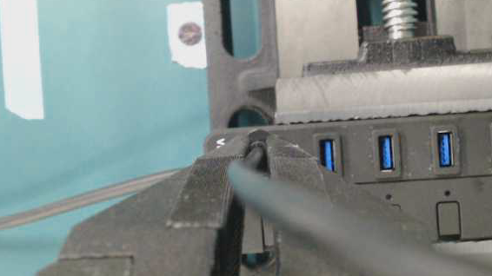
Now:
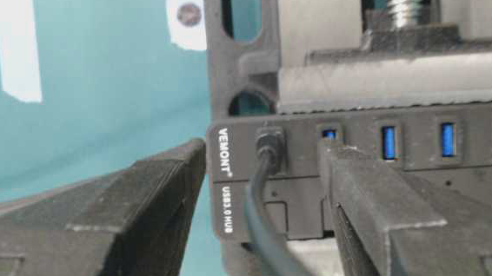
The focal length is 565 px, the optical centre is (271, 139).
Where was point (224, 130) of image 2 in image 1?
[222, 140]
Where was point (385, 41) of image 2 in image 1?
[381, 52]
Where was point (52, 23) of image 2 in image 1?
[56, 42]
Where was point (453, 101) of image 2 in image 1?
[450, 110]
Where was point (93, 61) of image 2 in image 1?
[95, 79]
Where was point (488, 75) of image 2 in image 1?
[483, 85]
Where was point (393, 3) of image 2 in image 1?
[388, 16]
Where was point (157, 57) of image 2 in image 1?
[158, 75]
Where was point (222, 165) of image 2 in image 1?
hidden
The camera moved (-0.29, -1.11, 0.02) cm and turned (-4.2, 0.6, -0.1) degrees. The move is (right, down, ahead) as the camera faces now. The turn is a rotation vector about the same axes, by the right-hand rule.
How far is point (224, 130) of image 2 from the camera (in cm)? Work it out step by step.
In image 1: (222, 140)
Lens distortion: small
With the camera's turn undone = (222, 140) rotated by (4.2, -0.6, 0.1) degrees = (216, 98)
Shift in y = 98 - 130 = -32 px
Pixels from centre = 98 - 139 = -41 px
Depth = (focal length × move down - pixels from centre × move ahead) / shift = (565 × (-1.11) - (-41) × 0.02) / (-32) = (-627.15 - (-0.82)) / (-32) = -626.33 / (-32) = 19.6 cm
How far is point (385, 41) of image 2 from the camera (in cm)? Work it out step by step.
In image 1: (381, 52)
Lens distortion: small
With the camera's turn undone = (381, 52) rotated by (4.2, -0.6, 0.1) degrees = (377, 9)
Shift in y = 9 - 41 = -32 px
Pixels from centre = 9 - 139 = -130 px
Depth = (focal length × move down - pixels from centre × move ahead) / shift = (565 × (-1.11) - (-130) × 0.02) / (-32) = (-627.15 - (-2.6)) / (-32) = -624.55 / (-32) = 19.5 cm
